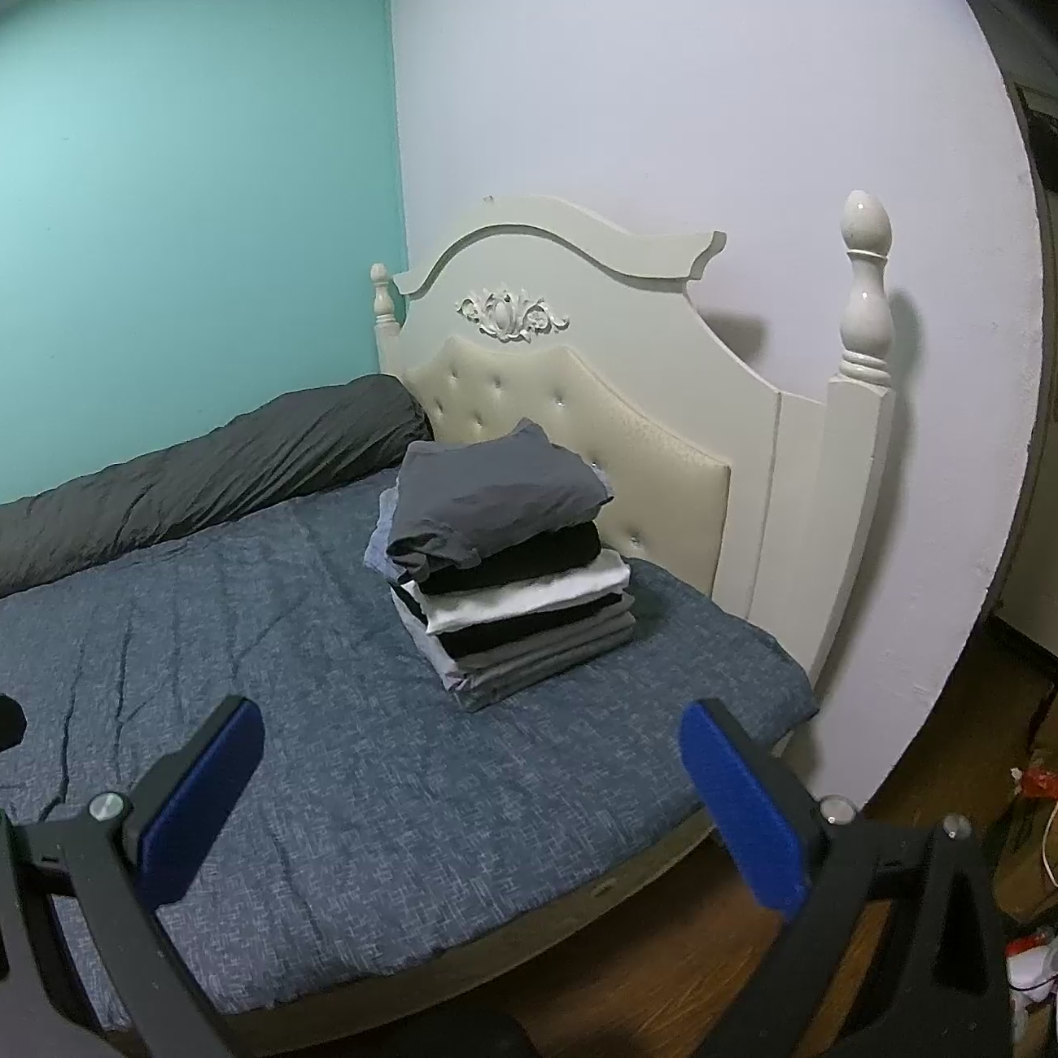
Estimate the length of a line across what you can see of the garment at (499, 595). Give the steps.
Physical size ≈ 23.9 cm
Edge pixels: (421, 609), (629, 572)
Size in the image = √((629 - 421)² + (609 - 572)²) = 211 px
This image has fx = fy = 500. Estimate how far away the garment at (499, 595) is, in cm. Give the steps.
Distance from the camera = focal length × physical size / size in the image = 500 × 23.9 / 211 = 56.6 cm
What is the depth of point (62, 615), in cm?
82.9
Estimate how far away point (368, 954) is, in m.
0.33
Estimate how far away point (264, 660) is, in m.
0.71
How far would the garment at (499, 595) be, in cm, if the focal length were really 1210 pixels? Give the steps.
Distance from the camera = focal length × physical size / size in the image = 1210 × 23.9 / 211 = 137.1 cm
